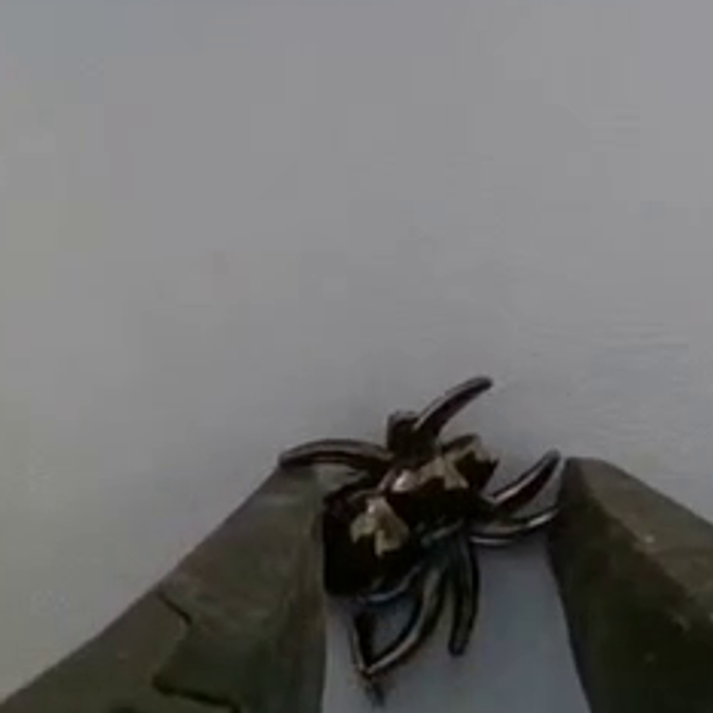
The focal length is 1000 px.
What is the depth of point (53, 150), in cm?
11.1
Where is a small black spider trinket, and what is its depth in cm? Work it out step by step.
Location: (415, 516)
Endpoints: (400, 412), (477, 611)
Apparent span = √((477 - 400)² + (611 - 412)²) = 213 px
Physical span ≈ 2.2 cm
Distance = focal length × physical span / apparent span = 1000 × 2.2 / 213 = 10.3 cm
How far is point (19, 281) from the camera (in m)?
0.110
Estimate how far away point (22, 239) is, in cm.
11.0
